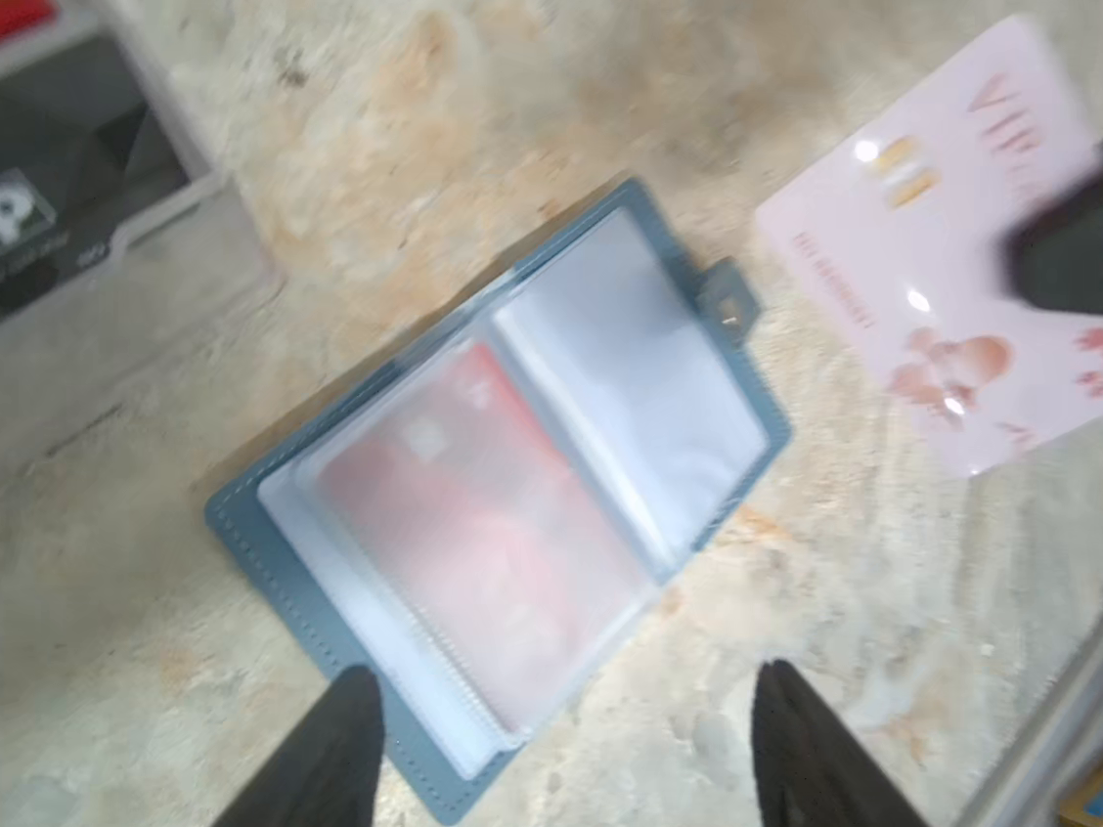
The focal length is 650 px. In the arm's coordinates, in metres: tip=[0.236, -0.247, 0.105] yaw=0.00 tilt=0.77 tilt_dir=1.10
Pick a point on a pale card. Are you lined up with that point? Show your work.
Pale card: pixel (971, 246)
Where the gripper would land, going straight down: (423, 596)
Error right in the image ~ 0.082 m
Error up in the image ~ 0.069 m
Image right, in the arm's axes = (cos(yaw), sin(yaw)) = (cos(0.00), sin(0.00)) = (1.000, 0.000)
Image up, in the arm's axes = (-sin(yaw), cos(yaw)) = (0.000, 1.000)
Move = error right * image right + error up * image up = 0.082 * (1.000, 0.000) + 0.069 * (0.000, 1.000) = (0.082, 0.069) m
Goal = tip + move = (0.236, -0.247) + (0.082, 0.069) = (0.318, -0.178) m
Distance to move = sqrt(0.082**2 + 0.069**2) = 0.107 m
Lined up (within 0.02 m)? 0.107 >= 0.02, so no
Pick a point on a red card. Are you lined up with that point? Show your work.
Red card: pixel (472, 509)
Where the gripper would land, going straight down: (423, 596)
Error right in the image ~ 0.012 m
Error up in the image ~ 0.020 m
Image right, in the arm's axes = (cos(yaw), sin(yaw)) = (cos(0.00), sin(0.00)) = (1.000, 0.000)
Image up, in the arm's axes = (-sin(yaw), cos(yaw)) = (0.000, 1.000)
Move = error right * image right + error up * image up = 0.012 * (1.000, 0.000) + 0.020 * (0.000, 1.000) = (0.012, 0.020) m
Goal = tip + move = (0.236, -0.247) + (0.012, 0.020) = (0.248, -0.227) m
Distance to move = sqrt(0.012**2 + 0.020**2) = 0.023 m
Lined up (within 0.02 m)? 0.023 >= 0.02, so no
